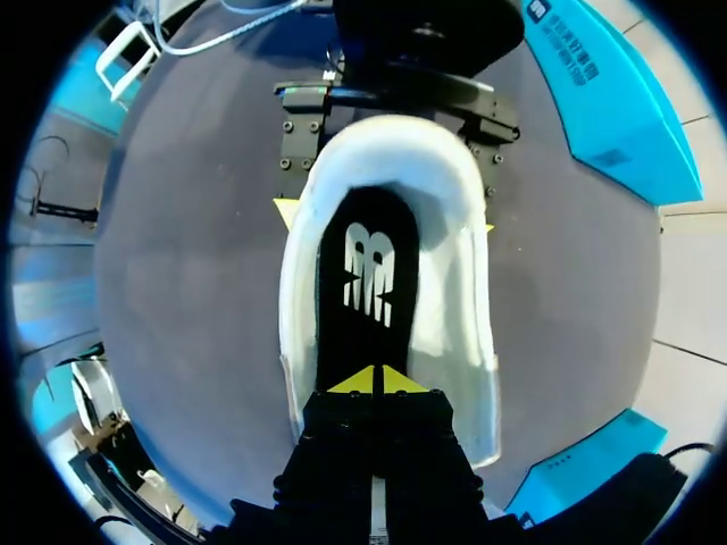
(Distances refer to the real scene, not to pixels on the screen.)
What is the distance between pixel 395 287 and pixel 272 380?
0.14m

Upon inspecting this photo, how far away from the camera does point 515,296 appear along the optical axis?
186mm

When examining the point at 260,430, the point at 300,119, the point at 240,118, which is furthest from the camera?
the point at 260,430

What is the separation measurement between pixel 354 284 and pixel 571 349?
0.25m

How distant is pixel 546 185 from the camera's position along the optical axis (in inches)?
7.12

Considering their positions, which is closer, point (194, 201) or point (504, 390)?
point (194, 201)

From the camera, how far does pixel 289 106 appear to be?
92 millimetres

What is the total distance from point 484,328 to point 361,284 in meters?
0.07

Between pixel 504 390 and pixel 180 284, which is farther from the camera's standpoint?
pixel 504 390

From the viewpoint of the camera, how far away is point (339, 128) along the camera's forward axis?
0.17m

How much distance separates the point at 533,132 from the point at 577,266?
0.488 feet

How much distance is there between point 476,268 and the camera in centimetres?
8.9

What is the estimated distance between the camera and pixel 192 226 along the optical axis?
16.5 cm

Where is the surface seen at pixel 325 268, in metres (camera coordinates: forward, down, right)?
(0.121, -0.006, -0.028)

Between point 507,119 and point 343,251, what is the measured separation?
0.374ft

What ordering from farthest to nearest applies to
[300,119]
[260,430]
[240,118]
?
[260,430] > [240,118] > [300,119]

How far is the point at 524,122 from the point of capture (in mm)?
175

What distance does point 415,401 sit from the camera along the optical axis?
82mm

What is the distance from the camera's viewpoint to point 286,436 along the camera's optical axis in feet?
0.60

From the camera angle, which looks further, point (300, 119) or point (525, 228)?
point (525, 228)

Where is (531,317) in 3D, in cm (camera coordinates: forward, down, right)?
(18.8, 3.5, 14.0)

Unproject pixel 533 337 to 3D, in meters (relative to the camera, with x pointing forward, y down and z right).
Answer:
(0.190, 0.056, 0.147)

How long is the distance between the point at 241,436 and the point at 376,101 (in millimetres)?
308
